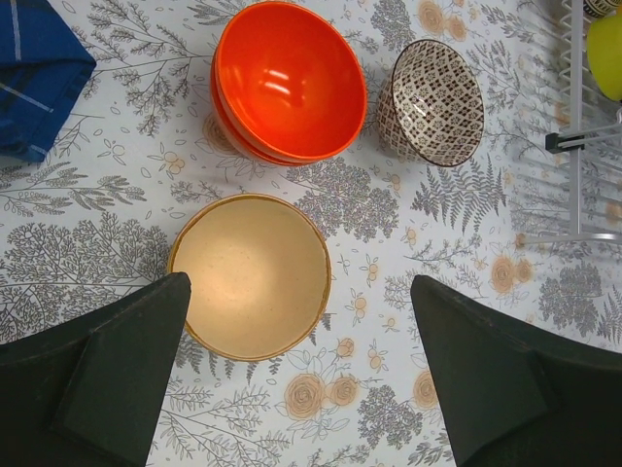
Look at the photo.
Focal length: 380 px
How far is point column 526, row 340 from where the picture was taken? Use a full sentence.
The range from the camera to point column 526, row 340 is 8.2 centimeters.

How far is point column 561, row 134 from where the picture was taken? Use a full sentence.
The range from the camera to point column 561, row 134 is 43.8 centimeters.

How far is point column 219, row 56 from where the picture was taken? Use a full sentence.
The range from the camera to point column 219, row 56 is 23.5 centimeters.

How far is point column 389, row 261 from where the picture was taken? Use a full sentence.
The range from the camera to point column 389, row 261 is 38.5 centimeters.

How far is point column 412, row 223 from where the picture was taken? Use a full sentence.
The range from the camera to point column 412, row 223 is 40.1 centimeters.

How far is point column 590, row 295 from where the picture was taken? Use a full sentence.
The range from the camera to point column 590, row 295 is 54.9 centimeters.

